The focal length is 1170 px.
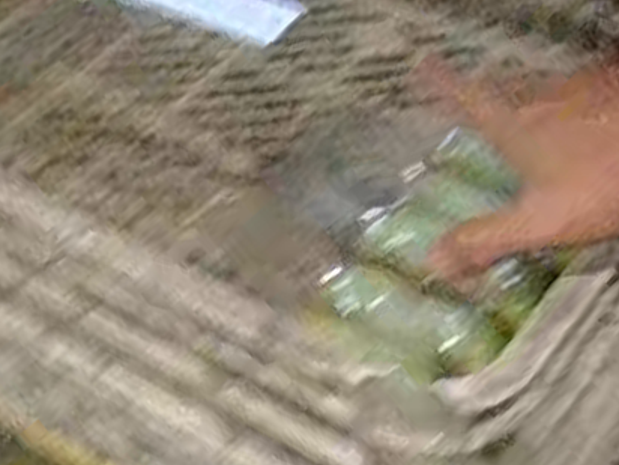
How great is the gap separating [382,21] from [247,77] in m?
0.13

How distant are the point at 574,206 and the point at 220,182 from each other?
38.9 cm

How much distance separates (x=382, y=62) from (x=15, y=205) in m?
0.35

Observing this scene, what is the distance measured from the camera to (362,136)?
32.80 inches

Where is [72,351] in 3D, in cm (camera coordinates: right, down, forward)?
(-13.9, 7.0, 68.6)

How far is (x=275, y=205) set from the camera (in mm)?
783

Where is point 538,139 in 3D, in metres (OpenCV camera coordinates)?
(0.097, -0.040, 0.496)

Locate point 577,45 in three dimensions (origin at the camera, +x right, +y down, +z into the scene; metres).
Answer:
(0.195, -0.136, 0.845)

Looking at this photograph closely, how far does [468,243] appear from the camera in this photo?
1.660 feet

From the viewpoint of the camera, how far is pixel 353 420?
52.5 cm

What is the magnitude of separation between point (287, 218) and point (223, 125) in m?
0.12

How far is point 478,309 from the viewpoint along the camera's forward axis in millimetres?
571

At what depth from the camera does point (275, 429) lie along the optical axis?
1.900 ft

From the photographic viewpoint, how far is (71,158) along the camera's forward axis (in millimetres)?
839

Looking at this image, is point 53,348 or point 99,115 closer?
point 53,348

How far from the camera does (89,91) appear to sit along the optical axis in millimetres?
893

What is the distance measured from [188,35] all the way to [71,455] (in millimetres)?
341

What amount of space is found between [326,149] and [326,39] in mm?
111

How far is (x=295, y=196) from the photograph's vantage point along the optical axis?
0.82m
